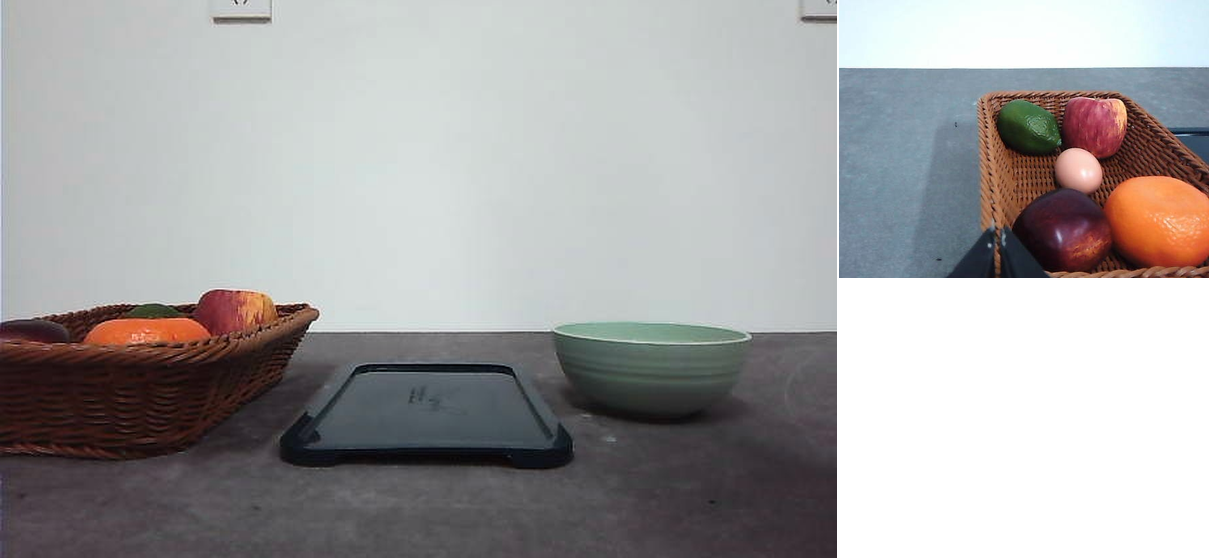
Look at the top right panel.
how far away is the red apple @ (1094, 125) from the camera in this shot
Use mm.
329 millimeters

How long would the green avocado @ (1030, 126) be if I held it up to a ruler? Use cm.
8.2 centimeters

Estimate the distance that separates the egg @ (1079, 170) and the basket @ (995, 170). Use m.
0.084 meters

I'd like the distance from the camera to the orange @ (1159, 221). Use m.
0.205 meters

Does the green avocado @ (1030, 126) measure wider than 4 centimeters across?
yes

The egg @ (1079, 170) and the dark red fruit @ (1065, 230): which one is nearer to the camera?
the dark red fruit

